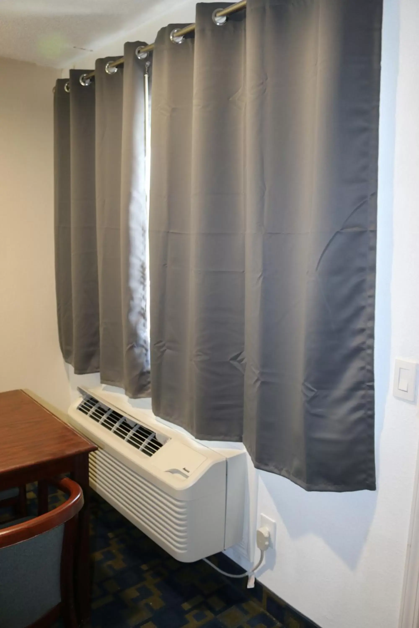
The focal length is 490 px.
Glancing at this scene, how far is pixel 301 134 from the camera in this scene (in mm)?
1445

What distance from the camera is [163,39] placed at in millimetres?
1844

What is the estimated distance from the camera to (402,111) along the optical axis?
1302mm

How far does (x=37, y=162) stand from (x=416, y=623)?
276 cm

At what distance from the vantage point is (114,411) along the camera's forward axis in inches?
92.3

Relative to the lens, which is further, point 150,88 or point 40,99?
point 40,99

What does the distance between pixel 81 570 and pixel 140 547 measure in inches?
20.1

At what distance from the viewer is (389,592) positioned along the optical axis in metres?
1.45

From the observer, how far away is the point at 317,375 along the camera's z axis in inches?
55.6

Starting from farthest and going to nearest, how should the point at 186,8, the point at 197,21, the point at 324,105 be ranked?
the point at 186,8 > the point at 197,21 > the point at 324,105

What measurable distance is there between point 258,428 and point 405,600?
0.63 meters

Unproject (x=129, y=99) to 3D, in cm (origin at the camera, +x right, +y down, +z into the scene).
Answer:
(-33, -90, 205)

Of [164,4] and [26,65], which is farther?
[26,65]

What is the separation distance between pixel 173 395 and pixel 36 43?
73.6 inches

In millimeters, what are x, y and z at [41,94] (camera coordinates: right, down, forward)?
(-959, -1252, 2793)

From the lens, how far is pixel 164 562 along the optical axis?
2.12 m

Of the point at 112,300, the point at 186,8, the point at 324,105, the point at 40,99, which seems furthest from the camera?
the point at 40,99

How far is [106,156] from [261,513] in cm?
168

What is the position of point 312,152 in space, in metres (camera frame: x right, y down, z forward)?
(0.30, -0.47, 1.42)

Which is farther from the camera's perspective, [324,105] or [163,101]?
[163,101]

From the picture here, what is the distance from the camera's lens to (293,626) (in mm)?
1738

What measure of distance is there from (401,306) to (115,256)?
137 cm

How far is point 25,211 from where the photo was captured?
9.27 ft
